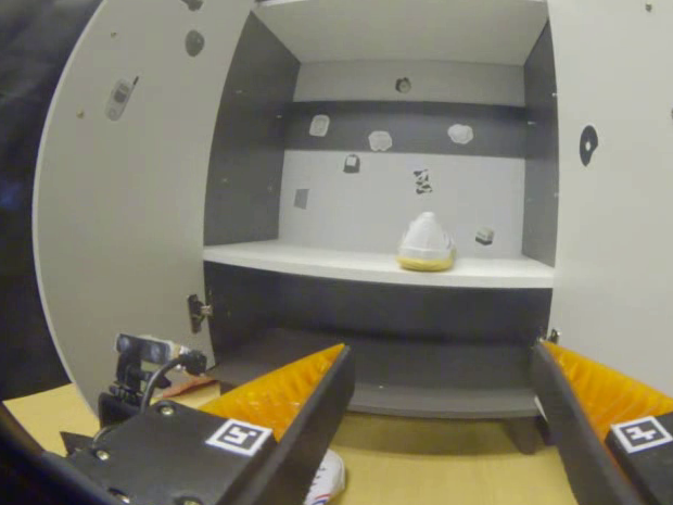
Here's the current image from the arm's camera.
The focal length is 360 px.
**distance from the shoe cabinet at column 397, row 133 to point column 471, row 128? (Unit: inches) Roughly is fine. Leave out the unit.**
6

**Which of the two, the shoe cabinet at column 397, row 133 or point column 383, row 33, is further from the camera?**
shoe cabinet at column 397, row 133

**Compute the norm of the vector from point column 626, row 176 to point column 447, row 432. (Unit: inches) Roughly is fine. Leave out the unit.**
20

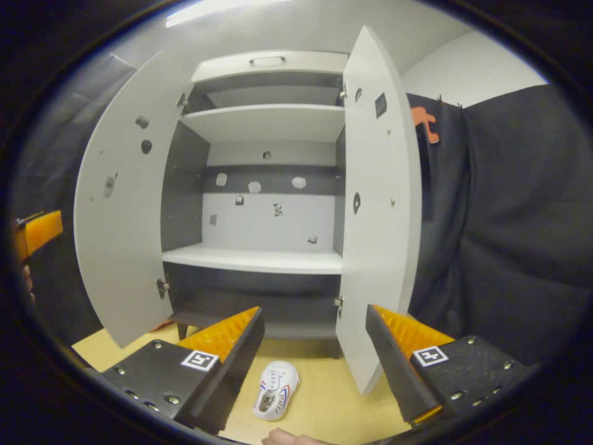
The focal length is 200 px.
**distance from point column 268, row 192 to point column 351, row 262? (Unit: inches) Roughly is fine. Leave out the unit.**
18

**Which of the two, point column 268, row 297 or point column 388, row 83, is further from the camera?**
point column 268, row 297

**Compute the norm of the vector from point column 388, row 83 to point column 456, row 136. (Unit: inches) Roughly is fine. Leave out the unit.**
40

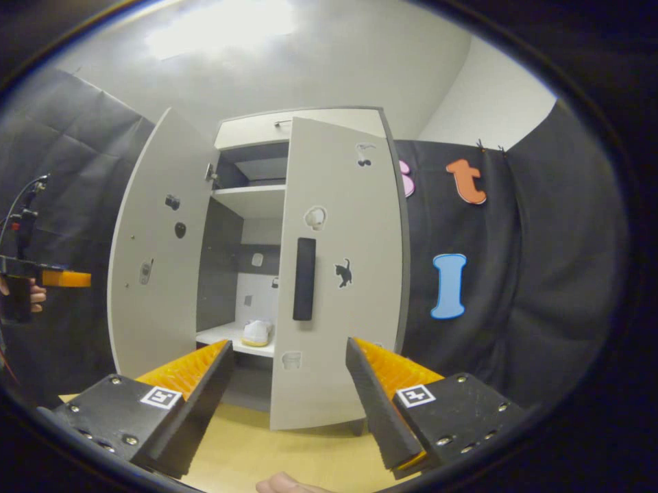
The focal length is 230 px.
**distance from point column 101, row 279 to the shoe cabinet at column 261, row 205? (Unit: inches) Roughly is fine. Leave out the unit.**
37

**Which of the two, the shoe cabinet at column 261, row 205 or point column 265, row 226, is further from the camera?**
point column 265, row 226

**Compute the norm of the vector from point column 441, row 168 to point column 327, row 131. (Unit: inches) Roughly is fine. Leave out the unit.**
31

